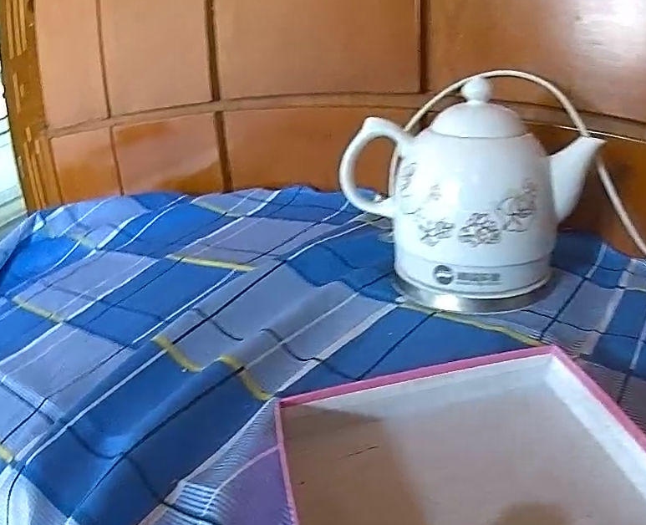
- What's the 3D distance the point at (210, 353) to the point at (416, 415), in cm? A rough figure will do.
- About 18 cm.
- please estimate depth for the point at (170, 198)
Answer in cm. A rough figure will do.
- About 86 cm.
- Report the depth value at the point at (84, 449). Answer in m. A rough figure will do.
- About 0.31 m.
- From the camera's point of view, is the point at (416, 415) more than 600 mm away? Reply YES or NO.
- NO.
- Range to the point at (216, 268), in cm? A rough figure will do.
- About 57 cm.
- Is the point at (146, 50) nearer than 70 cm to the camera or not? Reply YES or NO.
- NO.
